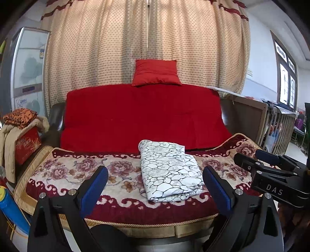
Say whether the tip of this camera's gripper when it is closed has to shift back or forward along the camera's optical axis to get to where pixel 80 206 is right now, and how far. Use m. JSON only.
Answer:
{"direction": "back", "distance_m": 0.072}

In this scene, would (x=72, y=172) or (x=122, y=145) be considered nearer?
(x=72, y=172)

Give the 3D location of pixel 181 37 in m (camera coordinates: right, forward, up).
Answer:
(0.280, 0.914, 0.978)

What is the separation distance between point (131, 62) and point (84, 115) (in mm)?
662

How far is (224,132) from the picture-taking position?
2.796ft

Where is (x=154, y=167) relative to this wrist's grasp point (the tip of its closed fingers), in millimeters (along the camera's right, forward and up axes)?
(-1, 325, -107)

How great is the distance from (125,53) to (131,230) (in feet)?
4.273

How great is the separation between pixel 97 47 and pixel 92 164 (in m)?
1.080

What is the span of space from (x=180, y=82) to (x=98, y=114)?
27.51 inches

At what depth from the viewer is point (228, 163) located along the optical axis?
1.992 feet

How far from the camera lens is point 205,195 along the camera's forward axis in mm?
399

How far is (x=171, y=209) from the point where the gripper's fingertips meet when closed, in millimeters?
339

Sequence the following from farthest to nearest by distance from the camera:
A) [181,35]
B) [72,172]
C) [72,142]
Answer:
1. [181,35]
2. [72,142]
3. [72,172]

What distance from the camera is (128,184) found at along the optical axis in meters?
0.461

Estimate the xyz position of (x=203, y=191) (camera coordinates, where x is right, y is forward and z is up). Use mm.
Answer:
(204, 420, -248)

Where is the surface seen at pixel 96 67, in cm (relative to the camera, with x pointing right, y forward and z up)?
(-57.7, 94.0, 64.1)

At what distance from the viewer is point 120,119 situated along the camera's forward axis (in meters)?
0.840

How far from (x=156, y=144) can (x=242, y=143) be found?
60.2cm

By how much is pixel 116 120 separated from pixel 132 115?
0.404ft

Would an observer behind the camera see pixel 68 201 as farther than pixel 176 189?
No

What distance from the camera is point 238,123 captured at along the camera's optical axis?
3.106 feet

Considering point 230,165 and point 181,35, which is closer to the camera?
point 230,165

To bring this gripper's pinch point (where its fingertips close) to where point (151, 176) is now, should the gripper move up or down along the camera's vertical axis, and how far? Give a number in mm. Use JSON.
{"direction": "down", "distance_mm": 127}

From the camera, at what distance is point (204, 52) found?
0.970m

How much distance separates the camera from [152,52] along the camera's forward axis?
3.295 feet

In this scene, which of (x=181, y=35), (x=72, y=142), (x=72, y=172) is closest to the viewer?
(x=72, y=172)

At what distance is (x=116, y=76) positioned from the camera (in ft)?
3.334
